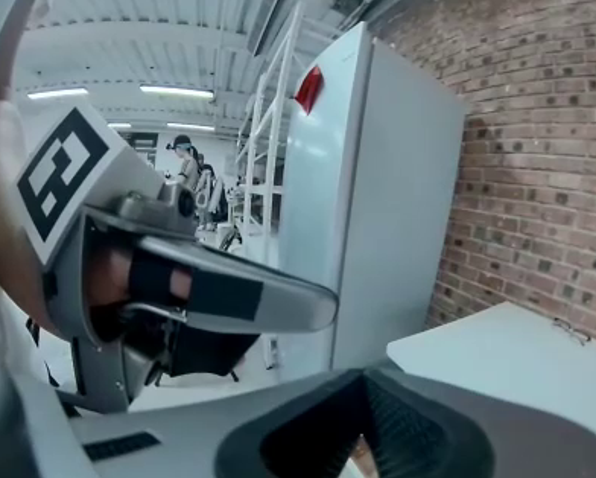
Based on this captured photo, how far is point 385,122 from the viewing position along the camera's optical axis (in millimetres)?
585

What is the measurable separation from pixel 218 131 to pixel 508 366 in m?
6.035

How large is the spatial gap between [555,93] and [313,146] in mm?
868

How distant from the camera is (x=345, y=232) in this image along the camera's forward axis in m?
0.627

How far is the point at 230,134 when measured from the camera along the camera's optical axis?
5324mm

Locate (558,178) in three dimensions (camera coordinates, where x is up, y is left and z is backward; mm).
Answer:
(213, -798, -417)

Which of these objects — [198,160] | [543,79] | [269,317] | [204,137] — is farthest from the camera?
[204,137]

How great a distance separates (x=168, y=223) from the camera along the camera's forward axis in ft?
0.473

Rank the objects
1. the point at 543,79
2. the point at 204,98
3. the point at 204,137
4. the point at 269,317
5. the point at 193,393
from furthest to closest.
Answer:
the point at 204,137 > the point at 204,98 > the point at 193,393 > the point at 543,79 > the point at 269,317

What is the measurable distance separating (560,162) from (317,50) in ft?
4.212

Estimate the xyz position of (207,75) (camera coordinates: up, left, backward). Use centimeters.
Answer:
(258.3, 157.8, -336.1)

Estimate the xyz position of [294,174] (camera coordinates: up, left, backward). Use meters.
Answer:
(0.246, 0.020, -0.880)

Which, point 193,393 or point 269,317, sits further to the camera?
point 193,393

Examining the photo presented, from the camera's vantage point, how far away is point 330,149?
620mm

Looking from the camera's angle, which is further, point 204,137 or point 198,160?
point 204,137

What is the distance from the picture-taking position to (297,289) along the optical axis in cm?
11.8

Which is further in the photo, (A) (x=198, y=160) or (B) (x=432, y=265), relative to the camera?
(A) (x=198, y=160)

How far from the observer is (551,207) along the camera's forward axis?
44.5 centimetres

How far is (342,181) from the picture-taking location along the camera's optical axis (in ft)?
1.918

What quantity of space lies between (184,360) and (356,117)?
0.610 meters

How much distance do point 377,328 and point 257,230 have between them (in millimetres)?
1423

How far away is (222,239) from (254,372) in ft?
8.936

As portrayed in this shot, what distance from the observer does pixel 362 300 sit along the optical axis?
70.8 cm
